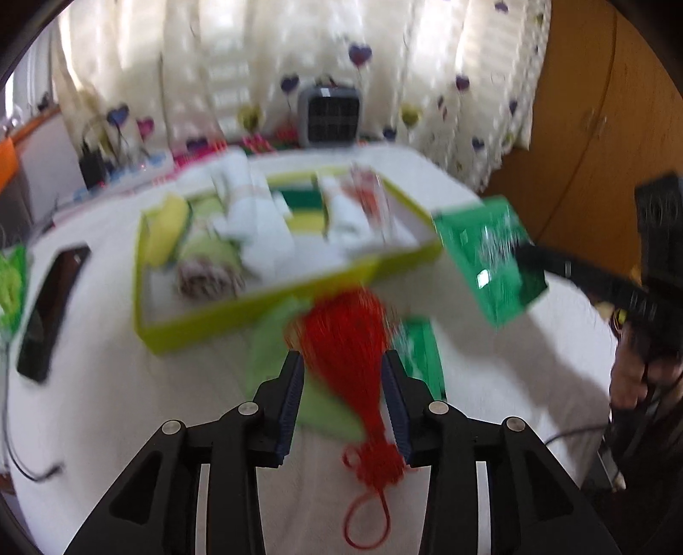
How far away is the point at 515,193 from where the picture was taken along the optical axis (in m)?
0.829

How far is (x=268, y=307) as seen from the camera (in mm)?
178

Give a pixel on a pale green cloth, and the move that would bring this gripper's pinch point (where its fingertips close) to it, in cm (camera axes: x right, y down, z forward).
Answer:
(273, 341), offset (-4.5, 0.1, 4.0)

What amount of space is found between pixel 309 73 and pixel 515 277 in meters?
0.538

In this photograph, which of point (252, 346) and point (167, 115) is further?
point (167, 115)

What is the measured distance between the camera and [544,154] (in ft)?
2.167

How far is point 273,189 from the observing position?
0.253 m

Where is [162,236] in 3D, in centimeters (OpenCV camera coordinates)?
(-14.5, -4.3, 17.6)

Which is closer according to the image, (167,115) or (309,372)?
(309,372)

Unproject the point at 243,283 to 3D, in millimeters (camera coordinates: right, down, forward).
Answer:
(-72, -4, 185)

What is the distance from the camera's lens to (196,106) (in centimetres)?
34.9

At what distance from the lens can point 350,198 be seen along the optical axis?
254mm

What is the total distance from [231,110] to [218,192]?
0.364 m

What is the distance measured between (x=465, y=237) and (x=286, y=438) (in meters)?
0.144

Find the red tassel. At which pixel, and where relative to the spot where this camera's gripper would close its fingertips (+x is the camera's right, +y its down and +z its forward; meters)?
(348, 341), offset (0.005, -0.002, 0.032)

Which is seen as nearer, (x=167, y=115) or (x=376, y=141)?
(x=167, y=115)

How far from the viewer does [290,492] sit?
118mm

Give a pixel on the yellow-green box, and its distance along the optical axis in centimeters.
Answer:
[256,299], 16.6 centimeters

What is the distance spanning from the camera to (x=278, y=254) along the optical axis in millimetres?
200

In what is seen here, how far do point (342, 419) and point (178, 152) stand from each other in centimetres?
54.7
